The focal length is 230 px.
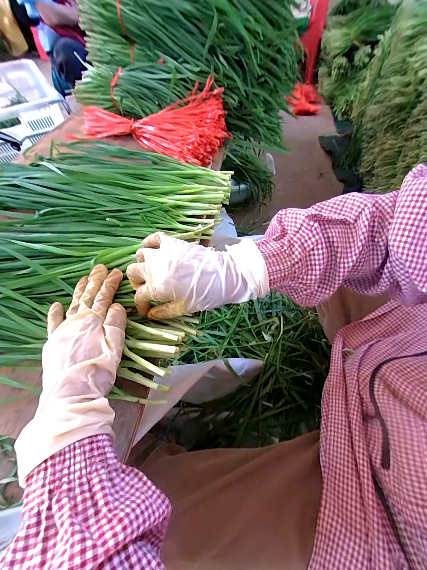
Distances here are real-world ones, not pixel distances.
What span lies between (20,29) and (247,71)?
2414mm

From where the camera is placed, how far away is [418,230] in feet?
0.700

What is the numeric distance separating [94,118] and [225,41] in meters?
0.316

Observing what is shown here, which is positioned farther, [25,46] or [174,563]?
[25,46]

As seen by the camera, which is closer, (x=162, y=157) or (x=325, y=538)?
(x=325, y=538)

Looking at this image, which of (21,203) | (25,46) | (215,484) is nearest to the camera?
(215,484)

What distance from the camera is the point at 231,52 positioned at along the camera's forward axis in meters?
0.447

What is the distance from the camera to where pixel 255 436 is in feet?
1.488

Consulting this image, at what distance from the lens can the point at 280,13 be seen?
471 millimetres

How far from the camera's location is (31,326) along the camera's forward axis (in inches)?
10.12

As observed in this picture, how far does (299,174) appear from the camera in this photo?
3.650 ft

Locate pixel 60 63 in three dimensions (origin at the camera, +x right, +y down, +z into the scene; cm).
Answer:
(-58.1, -84.2, 86.5)

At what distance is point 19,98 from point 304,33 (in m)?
1.546

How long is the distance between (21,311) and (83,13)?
64.9 cm

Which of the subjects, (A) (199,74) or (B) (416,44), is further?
(B) (416,44)

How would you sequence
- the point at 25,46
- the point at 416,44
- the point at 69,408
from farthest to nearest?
the point at 25,46 → the point at 416,44 → the point at 69,408

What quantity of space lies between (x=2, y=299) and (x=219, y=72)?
1.783 feet

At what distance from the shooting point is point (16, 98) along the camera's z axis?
108.0 centimetres

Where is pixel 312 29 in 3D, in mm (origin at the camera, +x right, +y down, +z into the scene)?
(567, -1460, 1300)

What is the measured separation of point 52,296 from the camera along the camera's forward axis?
0.921 ft

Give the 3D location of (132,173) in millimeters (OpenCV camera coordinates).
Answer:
(-140, -193, 396)

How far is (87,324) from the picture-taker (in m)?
0.218

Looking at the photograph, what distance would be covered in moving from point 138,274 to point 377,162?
99.7 centimetres
